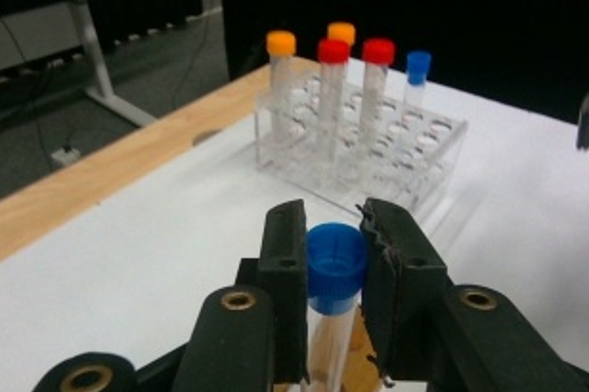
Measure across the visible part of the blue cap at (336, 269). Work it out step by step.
Real size ≈ 2.0 cm
Opposite edges: (336, 224), (336, 314)
Apparent size = 314 - 224 = 90 px
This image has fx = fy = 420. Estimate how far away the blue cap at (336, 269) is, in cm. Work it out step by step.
Depth = focal length · real size / apparent size = 420 · 2.0 / 90 = 9.3 cm
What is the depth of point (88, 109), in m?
1.691
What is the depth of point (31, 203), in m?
0.379
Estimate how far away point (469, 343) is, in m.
0.061
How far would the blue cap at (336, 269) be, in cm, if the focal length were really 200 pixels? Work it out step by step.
Depth = focal length · real size / apparent size = 200 · 2.0 / 90 = 4.4 cm
